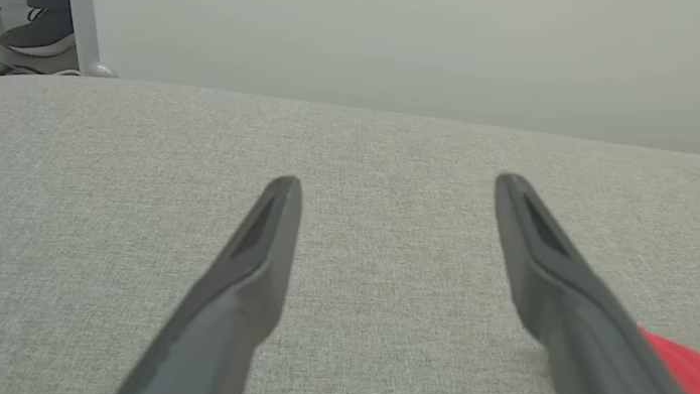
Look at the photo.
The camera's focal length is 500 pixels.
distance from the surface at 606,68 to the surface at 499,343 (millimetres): 559
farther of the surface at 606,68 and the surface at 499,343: surface at 606,68
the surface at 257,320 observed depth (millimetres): 82
